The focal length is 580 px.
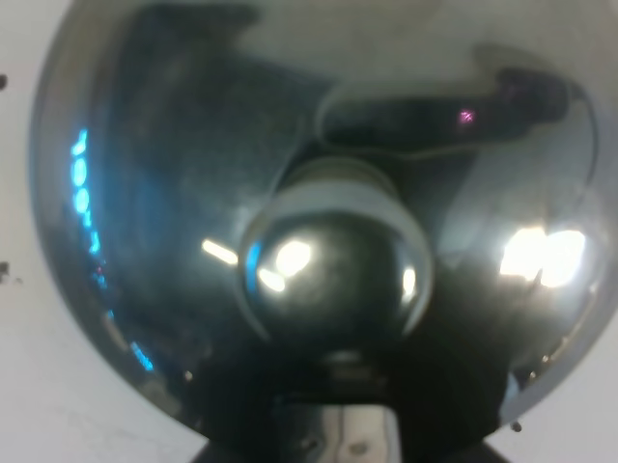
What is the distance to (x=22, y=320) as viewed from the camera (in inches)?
7.33

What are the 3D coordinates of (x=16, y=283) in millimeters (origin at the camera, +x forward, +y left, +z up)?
(183, 91, -15)

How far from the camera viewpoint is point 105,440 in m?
0.193

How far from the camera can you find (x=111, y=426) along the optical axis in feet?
0.627

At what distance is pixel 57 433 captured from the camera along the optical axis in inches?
7.65

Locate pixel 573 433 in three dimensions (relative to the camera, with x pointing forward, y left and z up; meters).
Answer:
(0.179, -0.081, -0.060)

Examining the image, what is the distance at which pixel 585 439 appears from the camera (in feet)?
0.587

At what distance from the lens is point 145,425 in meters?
0.190

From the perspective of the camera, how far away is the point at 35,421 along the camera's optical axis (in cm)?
19.4

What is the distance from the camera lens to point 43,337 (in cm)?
18.7

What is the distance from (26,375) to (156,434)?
0.152 ft

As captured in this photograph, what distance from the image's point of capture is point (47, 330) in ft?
0.610

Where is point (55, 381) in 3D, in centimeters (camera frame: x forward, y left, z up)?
(19.0, 8.1, -4.7)
